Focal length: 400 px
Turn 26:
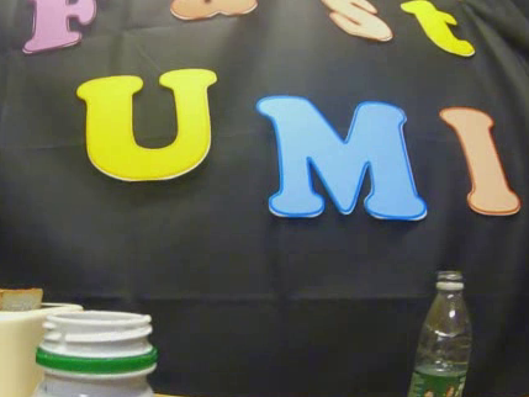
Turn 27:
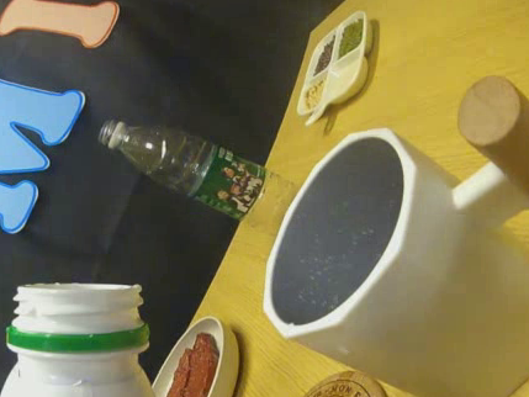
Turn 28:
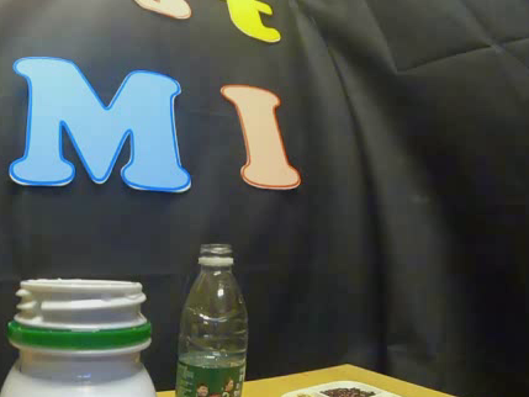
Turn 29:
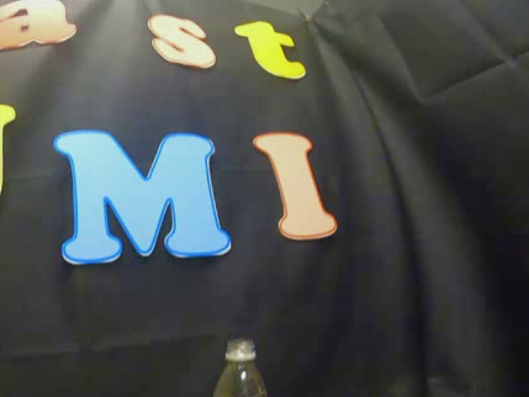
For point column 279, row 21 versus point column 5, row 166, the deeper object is point column 279, row 21.
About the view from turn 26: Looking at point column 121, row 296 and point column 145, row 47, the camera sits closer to point column 121, row 296.
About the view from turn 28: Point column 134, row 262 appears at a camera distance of 26 inches.
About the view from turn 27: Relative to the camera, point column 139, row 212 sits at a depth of 28 inches.
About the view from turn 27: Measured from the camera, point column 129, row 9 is 31 inches away.
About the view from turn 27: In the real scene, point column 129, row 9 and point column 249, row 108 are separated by 14 inches, point to point.
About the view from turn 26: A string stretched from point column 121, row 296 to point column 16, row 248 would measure 10 inches.
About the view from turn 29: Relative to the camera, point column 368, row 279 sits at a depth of 36 inches.
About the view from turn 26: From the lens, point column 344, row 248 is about 30 inches away.
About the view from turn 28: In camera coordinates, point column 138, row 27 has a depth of 32 inches.
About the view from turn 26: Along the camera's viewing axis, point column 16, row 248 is 28 inches out.
